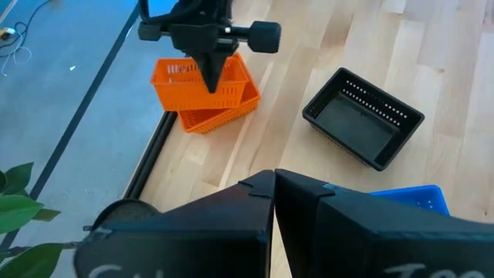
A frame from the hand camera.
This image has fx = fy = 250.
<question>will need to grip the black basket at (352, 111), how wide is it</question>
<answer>16.4 cm</answer>
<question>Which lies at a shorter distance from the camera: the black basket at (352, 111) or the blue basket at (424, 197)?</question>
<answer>The blue basket</answer>
